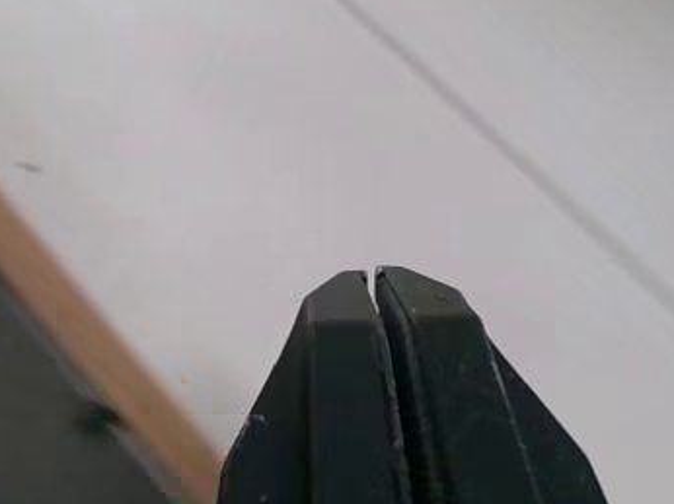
pixel x=437, y=78 camera distance (inches) = 10.8
pixel x=484, y=431 z-depth (inches) = 2.6
farther from camera (pixel x=394, y=312 vs pixel x=649, y=283) = pixel x=649, y=283
